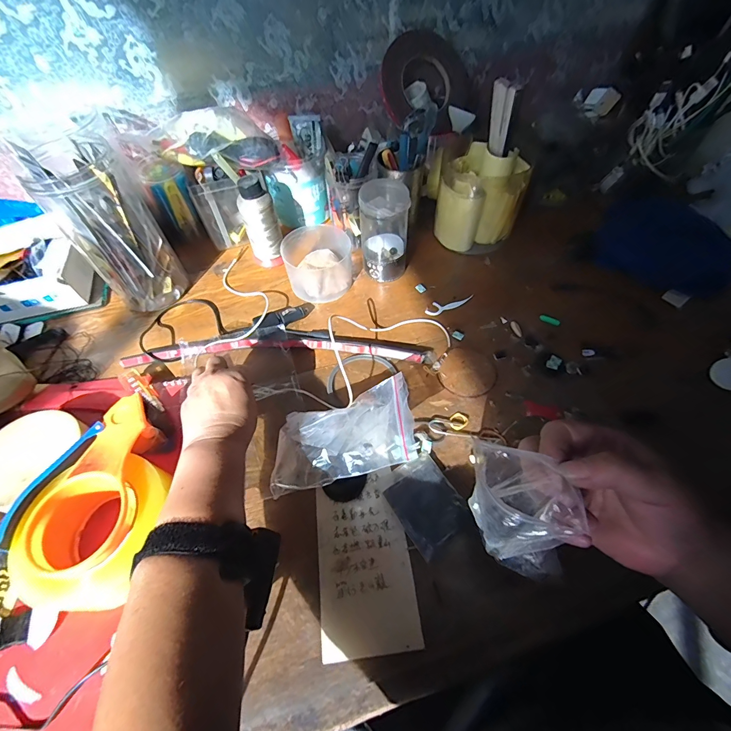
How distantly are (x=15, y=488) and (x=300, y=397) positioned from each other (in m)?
0.276

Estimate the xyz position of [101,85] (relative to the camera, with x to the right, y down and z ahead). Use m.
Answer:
(-0.346, -0.367, 0.475)

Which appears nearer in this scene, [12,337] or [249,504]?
[249,504]

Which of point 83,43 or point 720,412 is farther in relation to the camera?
point 83,43

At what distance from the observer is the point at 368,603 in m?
0.308

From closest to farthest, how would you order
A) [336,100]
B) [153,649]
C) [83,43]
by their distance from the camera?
[153,649] < [83,43] < [336,100]

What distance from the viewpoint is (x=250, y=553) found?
26.5 cm

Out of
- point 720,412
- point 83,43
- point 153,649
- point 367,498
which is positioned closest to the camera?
point 153,649

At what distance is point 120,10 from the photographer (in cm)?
43.1

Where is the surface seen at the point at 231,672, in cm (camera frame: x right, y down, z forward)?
(-7.9, 18.1, 21.3)

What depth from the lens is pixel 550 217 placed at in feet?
1.931

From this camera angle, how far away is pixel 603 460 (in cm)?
20.5

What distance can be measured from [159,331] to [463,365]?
1.352ft

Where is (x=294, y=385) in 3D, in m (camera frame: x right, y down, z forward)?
(-0.086, 0.024, 0.438)

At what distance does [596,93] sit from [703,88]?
21.9 centimetres

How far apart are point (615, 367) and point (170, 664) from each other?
0.494 m

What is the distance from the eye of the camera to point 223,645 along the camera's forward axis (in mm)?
214

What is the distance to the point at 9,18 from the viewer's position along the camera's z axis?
41.0 cm

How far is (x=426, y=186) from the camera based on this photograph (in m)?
0.605

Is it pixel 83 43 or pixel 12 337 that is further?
pixel 12 337

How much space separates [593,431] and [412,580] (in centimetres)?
19.8

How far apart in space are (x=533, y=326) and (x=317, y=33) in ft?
1.642

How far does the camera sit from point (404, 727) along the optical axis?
41.1cm
